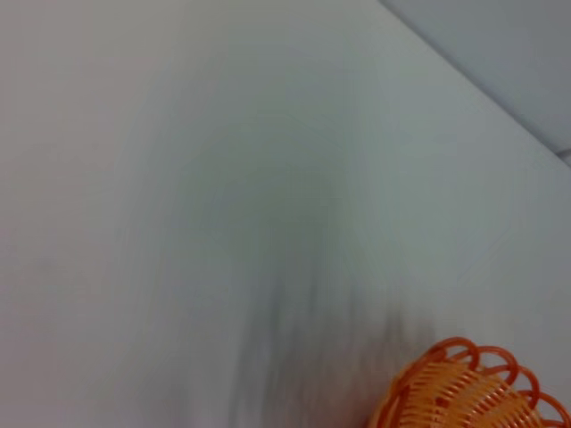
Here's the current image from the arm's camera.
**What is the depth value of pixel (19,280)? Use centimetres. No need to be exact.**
approximately 17 centimetres

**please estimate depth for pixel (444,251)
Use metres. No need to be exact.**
approximately 0.33 metres

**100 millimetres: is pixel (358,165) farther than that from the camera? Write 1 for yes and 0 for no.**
1

